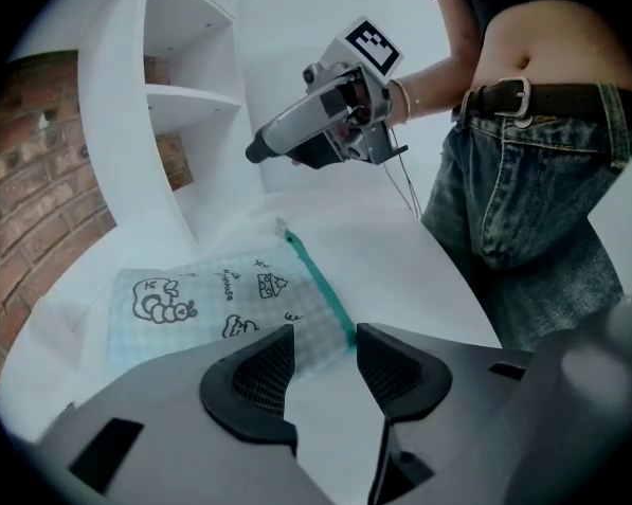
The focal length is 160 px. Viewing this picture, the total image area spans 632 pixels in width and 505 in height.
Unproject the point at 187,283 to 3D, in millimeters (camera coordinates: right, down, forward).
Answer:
(-94, 23, 100)

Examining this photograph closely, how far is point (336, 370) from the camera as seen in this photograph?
0.315 feet

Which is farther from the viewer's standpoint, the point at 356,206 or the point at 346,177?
the point at 346,177

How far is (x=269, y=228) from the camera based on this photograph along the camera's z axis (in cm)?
26.3

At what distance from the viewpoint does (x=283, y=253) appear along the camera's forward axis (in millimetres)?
183

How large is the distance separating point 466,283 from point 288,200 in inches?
14.29

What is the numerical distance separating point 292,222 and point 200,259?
0.519 feet

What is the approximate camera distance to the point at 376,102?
0.11m

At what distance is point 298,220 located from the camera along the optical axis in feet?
0.91

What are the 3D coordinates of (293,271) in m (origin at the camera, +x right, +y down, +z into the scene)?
(-0.023, 0.019, 0.161)

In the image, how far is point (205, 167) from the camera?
1.274 ft

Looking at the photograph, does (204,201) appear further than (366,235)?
Yes

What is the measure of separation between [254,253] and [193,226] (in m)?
0.24

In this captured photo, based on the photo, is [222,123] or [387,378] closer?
[387,378]

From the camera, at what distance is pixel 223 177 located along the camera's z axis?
16.02 inches

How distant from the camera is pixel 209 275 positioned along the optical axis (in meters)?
0.12

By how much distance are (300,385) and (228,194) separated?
0.51m

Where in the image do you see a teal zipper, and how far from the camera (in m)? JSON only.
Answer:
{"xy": [319, 278], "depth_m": 0.154}
